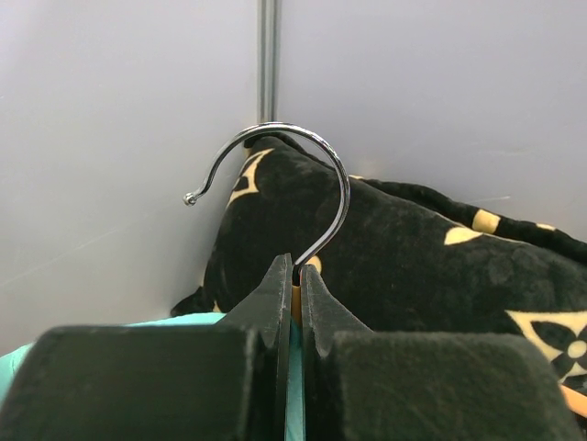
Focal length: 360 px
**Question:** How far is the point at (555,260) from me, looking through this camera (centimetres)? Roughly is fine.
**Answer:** Estimated at 45 centimetres.

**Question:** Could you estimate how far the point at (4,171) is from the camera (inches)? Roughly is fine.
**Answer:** Maybe 16 inches.

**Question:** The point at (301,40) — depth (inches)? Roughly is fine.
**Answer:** Roughly 25 inches from the viewpoint.

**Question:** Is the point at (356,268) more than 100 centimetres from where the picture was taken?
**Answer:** no

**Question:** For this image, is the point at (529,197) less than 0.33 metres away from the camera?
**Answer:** no

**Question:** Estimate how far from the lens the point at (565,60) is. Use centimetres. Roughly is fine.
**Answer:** 45 centimetres, roughly.

